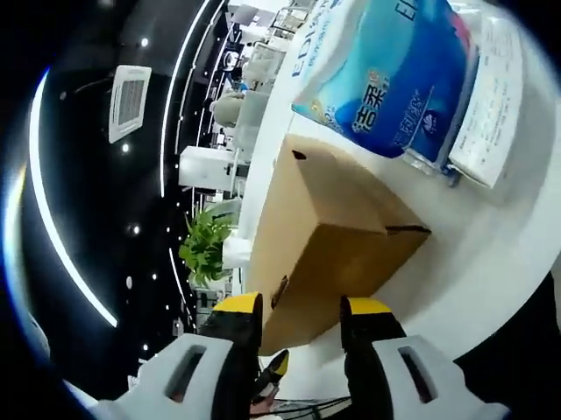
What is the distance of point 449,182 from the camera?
0.347ft

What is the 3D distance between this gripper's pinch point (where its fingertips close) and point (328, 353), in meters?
0.181

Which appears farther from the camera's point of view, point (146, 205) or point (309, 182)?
point (146, 205)

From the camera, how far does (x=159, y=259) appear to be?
12.078ft

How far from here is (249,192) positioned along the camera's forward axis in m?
1.039

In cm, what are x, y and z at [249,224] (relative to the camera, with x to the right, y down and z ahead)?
(-22.9, 5.1, 92.9)

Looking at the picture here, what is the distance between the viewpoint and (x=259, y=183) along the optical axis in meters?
0.775

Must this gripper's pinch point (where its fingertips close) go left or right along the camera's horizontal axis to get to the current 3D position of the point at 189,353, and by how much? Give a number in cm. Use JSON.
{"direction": "left", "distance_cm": 4.9}

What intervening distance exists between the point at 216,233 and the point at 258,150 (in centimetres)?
48.7

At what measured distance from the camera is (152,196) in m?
3.266

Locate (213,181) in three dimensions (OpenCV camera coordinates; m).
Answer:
(-2.344, -0.962, 4.955)

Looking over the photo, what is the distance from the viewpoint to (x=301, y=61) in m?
0.087

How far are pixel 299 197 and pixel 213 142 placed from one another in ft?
20.166

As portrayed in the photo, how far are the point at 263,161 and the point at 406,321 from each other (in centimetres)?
75.4

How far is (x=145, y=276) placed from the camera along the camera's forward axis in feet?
9.880

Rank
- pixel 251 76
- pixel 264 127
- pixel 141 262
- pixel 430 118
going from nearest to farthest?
pixel 430 118 < pixel 264 127 < pixel 251 76 < pixel 141 262

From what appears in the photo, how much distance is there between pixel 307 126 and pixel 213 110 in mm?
2570

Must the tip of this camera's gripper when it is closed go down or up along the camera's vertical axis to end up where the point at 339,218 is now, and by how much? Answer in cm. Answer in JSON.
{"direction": "up", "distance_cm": 5.4}

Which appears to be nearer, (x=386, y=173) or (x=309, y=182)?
(x=309, y=182)

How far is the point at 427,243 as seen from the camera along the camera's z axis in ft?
0.404

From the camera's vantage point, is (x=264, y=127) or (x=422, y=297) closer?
(x=422, y=297)

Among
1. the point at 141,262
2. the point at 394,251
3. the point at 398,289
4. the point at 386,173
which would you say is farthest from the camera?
the point at 141,262

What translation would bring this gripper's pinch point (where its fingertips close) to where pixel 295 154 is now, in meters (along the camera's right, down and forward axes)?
(-0.010, -0.105, 0.020)

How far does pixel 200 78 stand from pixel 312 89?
20.304ft

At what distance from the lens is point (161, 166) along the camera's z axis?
135.32 inches

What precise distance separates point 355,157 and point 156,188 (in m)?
4.617

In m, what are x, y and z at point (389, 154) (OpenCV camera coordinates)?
(0.049, -0.031, 0.083)
